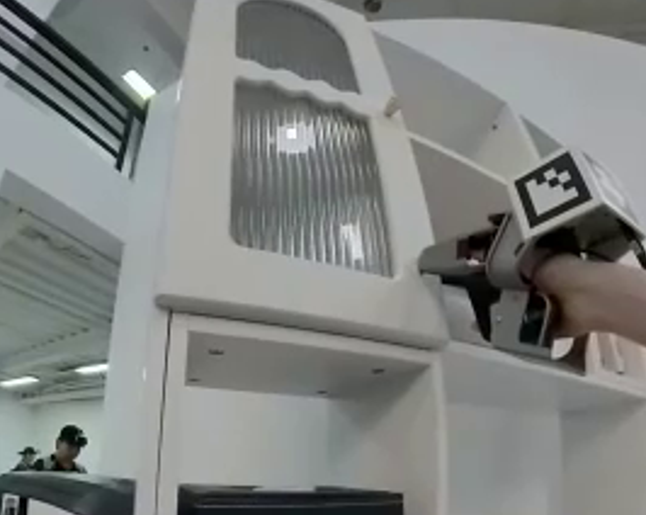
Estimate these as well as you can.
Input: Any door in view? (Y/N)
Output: Y
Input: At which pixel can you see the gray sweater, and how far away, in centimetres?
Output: Can't see any gray sweater
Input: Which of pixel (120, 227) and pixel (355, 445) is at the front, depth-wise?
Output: Pixel (355, 445)
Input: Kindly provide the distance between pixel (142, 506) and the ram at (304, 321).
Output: No ram visible
